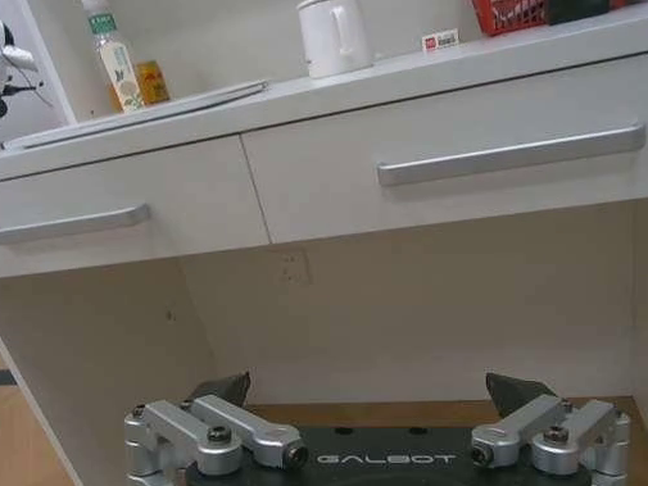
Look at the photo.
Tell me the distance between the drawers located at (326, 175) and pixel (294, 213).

5.5 cm

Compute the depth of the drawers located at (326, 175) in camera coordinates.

49.2 cm

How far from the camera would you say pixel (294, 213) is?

51.7 cm

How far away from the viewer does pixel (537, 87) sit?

41.6 cm

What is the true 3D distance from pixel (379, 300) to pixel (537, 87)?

71.4 cm

